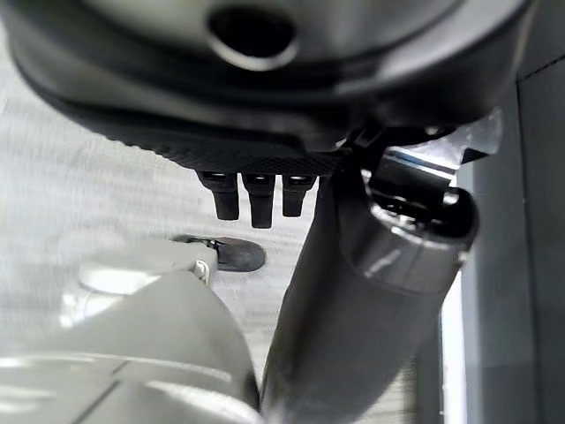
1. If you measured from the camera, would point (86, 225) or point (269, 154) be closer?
point (269, 154)
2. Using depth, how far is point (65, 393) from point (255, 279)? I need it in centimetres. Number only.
46.1
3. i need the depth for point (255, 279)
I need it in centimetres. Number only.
59.7
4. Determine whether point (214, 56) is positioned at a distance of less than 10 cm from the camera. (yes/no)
yes
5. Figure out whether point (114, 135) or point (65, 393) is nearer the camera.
point (114, 135)
